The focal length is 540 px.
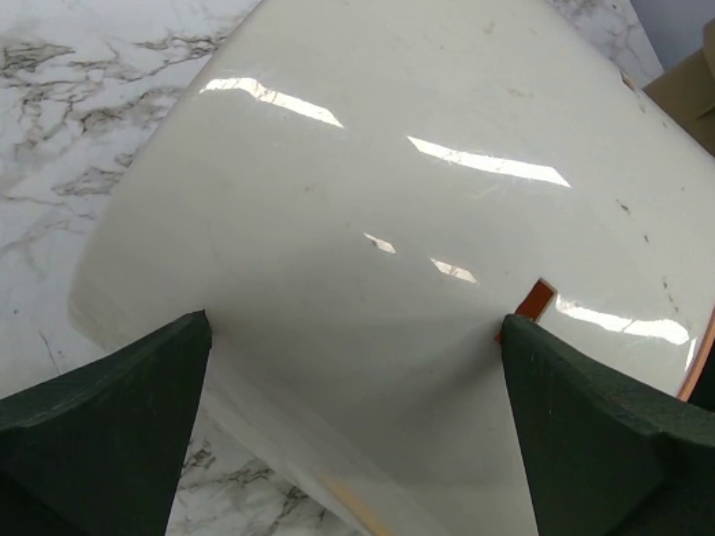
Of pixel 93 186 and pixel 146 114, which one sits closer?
pixel 93 186

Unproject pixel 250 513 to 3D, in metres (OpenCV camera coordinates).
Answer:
(-0.065, 0.150, 0.331)

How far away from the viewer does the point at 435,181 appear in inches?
5.78

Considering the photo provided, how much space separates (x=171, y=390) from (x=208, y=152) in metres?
0.06

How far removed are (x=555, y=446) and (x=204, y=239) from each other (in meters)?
0.10

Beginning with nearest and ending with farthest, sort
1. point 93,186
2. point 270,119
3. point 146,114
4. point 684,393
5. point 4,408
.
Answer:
point 4,408
point 270,119
point 684,393
point 93,186
point 146,114

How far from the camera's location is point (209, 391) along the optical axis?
6.84 inches

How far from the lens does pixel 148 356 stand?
0.370 ft

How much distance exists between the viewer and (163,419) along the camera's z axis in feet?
0.39

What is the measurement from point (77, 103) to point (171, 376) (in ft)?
0.97

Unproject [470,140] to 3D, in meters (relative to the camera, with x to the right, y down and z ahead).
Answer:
(0.032, -0.036, 0.150)

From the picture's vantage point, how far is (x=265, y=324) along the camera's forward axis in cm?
15.3

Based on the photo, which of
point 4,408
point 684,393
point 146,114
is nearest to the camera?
point 4,408

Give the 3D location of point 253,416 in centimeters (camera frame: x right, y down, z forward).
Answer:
(-3.3, 4.8, 17.5)

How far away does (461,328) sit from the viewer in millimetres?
152

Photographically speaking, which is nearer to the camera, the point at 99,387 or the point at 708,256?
the point at 99,387

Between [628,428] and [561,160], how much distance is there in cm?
10.3

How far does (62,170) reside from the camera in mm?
335

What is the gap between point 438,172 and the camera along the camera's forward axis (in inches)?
5.79

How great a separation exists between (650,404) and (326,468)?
0.12 meters

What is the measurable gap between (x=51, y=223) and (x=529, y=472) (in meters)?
0.31

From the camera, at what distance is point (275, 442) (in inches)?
7.04

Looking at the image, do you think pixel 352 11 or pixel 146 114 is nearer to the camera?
pixel 352 11
